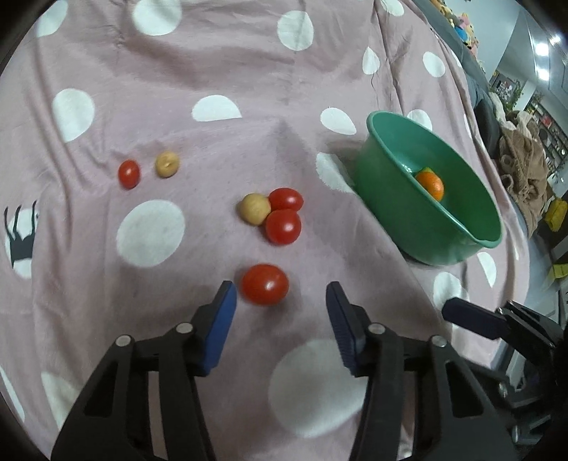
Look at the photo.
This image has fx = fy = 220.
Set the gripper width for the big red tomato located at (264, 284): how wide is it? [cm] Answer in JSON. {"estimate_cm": 3.2}
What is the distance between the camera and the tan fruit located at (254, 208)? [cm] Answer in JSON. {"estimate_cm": 17.3}
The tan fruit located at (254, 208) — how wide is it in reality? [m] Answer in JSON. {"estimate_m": 0.024}
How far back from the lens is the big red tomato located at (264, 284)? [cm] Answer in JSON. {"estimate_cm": 13.4}
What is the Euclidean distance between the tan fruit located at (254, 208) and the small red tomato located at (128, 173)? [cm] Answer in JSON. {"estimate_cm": 13.7}
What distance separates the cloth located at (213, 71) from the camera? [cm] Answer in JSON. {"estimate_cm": 21.8}
